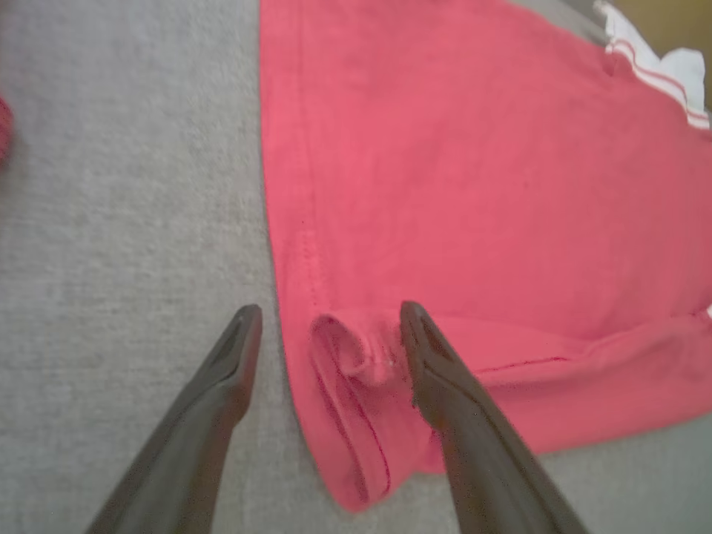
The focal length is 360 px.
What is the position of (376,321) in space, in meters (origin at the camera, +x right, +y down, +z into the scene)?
(0.006, 0.016, 0.109)

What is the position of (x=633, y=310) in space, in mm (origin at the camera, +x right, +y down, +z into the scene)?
(152, 24, 204)

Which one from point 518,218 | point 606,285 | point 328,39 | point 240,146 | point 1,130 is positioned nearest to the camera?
point 1,130

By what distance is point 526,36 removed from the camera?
234 millimetres

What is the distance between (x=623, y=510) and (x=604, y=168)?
190mm

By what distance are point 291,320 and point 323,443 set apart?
0.038 metres

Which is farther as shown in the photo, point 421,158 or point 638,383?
point 638,383

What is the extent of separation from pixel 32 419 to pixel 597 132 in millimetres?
308

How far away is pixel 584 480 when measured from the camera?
16.8 cm

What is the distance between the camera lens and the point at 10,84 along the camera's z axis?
0.093 meters

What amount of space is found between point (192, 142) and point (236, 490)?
106 millimetres

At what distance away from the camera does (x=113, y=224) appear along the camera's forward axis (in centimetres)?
9.7

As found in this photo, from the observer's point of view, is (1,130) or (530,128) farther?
(530,128)

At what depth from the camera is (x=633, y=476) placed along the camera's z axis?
18.8 cm

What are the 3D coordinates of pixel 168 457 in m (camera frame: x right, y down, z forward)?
(-0.031, 0.032, 0.057)

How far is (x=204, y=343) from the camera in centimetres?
10.1

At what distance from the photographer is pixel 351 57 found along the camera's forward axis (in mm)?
155

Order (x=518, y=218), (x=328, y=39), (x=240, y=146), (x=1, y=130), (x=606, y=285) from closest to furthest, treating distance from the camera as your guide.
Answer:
(x=1, y=130), (x=240, y=146), (x=328, y=39), (x=518, y=218), (x=606, y=285)

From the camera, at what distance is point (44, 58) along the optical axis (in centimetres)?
9.9

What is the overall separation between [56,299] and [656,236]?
30.9 centimetres

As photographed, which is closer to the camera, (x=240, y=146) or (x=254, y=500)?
(x=254, y=500)

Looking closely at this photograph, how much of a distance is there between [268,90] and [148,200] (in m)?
0.060

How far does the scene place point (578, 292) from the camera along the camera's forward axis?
18.7 cm
